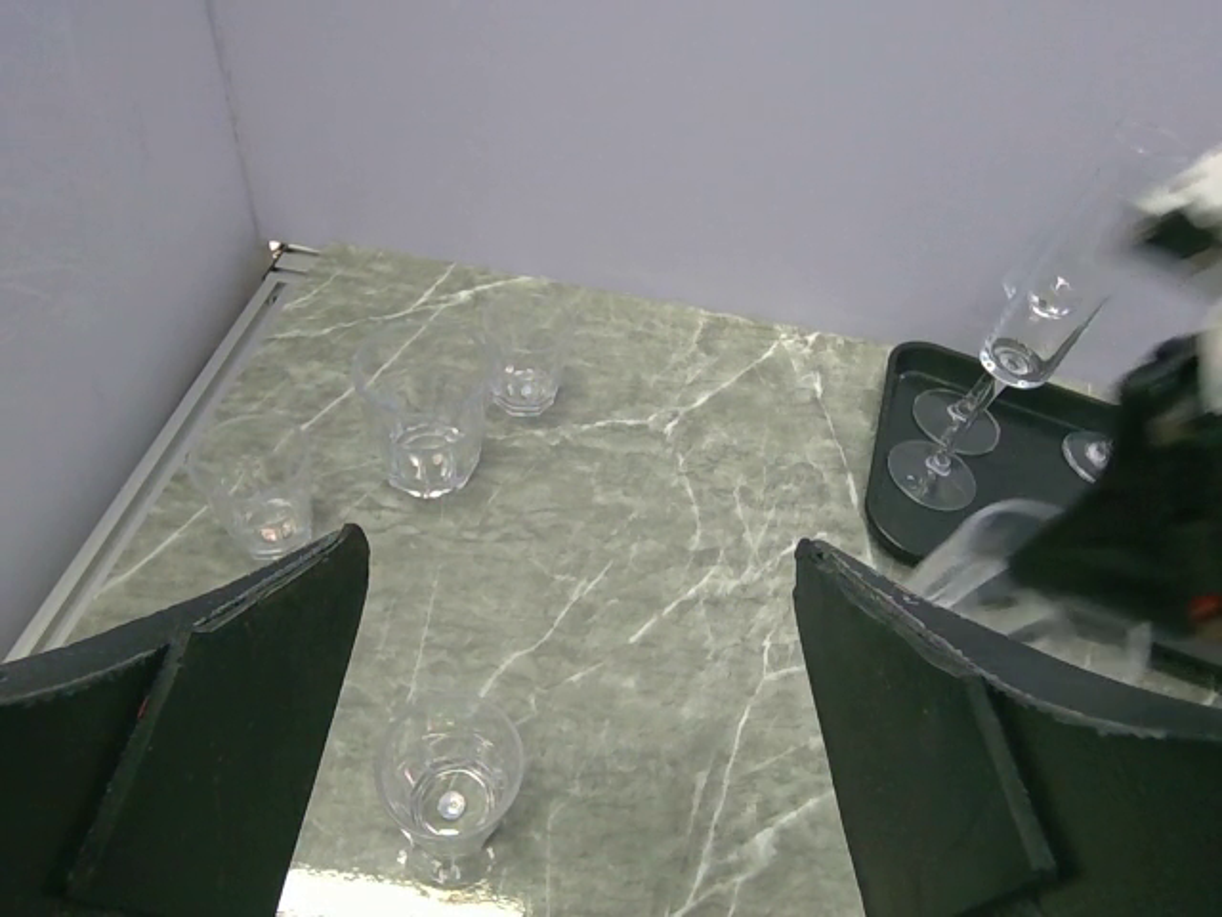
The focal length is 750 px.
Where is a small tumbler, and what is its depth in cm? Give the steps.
Pixel: (249, 463)
Endpoints: (197, 487), (310, 487)
Span in pixels = 310 - 197 = 113 px
Physical span: about 6.9 cm
Distance from the camera = focal length * physical span / span in pixels = 750 * 6.9 / 113 = 45.8 cm
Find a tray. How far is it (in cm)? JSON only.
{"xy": [1024, 467], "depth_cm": 59.8}
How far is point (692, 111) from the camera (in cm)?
55.2
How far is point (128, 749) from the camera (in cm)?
7.7
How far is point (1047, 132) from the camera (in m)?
0.532
